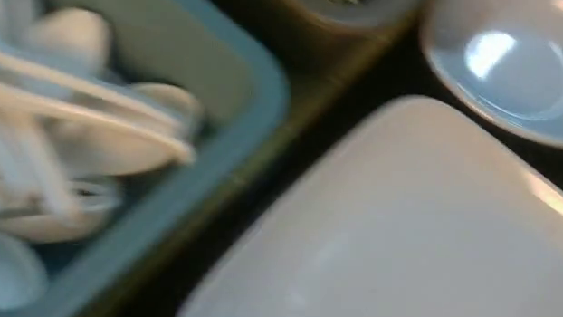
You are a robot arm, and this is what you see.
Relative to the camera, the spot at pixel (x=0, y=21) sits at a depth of forty-one centimetres.
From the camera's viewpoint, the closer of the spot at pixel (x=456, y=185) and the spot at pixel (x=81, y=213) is the spot at pixel (x=81, y=213).
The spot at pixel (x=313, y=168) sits forty-five centimetres from the camera.
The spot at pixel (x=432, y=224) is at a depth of forty-five centimetres.
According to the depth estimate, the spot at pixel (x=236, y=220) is forty-four centimetres from the camera.
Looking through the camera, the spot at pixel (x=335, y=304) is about forty-two centimetres away.
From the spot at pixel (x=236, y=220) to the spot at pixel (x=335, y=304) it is seven centimetres.
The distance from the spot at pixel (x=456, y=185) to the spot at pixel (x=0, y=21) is twenty-six centimetres.
